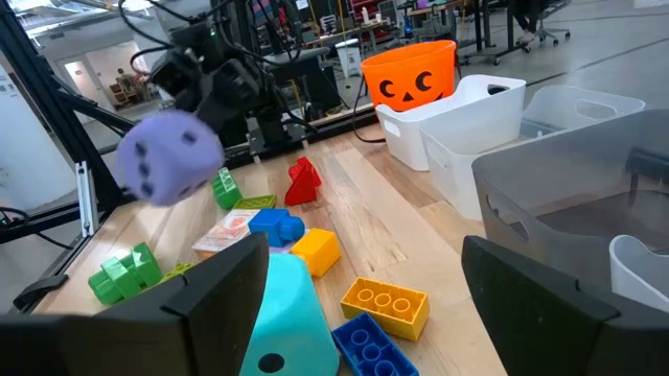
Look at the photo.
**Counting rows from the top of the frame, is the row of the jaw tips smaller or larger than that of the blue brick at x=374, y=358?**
smaller

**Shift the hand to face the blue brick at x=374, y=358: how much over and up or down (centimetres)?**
right 1.5, down 13.0

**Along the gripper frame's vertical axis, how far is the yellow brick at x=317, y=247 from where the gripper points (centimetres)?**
down 11.9

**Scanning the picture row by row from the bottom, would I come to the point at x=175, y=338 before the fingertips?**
yes

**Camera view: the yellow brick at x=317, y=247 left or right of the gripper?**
left

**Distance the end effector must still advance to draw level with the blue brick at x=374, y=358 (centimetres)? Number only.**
7.8

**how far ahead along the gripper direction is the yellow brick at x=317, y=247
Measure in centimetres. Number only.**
20.8

